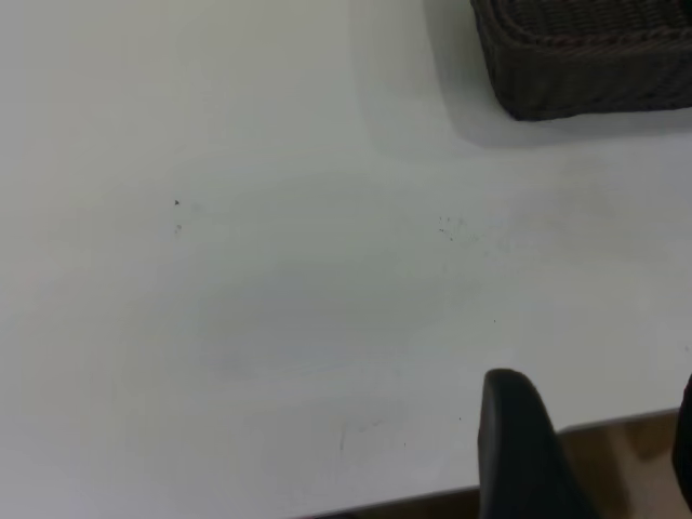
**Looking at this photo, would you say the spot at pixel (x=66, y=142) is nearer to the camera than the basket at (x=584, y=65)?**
no

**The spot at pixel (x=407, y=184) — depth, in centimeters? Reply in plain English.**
In camera coordinates, the spot at pixel (x=407, y=184) has a depth of 48.8 cm.

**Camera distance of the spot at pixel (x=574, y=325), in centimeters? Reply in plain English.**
The distance from the camera to the spot at pixel (x=574, y=325) is 44.2 cm.

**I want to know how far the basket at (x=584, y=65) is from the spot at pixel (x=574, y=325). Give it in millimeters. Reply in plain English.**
The basket at (x=584, y=65) and the spot at pixel (x=574, y=325) are 170 mm apart.

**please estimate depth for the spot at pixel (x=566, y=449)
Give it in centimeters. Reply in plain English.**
In camera coordinates, the spot at pixel (x=566, y=449) has a depth of 41.1 cm.

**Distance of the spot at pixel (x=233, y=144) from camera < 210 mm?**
no

